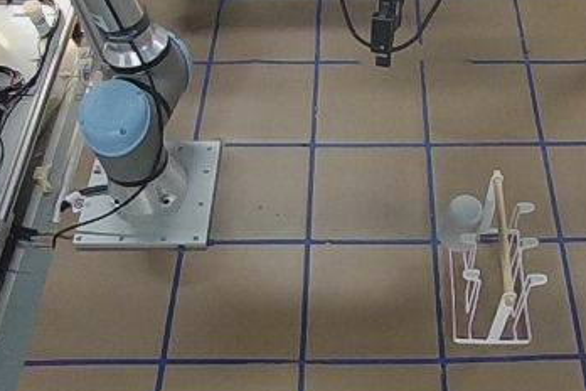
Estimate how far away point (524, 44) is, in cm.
144.8
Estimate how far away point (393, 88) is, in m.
1.378
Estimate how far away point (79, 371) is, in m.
1.054
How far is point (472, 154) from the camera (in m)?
1.279
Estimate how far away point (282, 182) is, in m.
1.253
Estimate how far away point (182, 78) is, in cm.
114.1
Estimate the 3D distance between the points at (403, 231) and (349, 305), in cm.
18.7
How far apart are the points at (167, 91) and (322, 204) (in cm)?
34.7
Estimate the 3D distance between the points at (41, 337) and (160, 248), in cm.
25.6
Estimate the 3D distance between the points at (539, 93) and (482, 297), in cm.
52.6
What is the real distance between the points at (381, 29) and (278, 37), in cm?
66.5
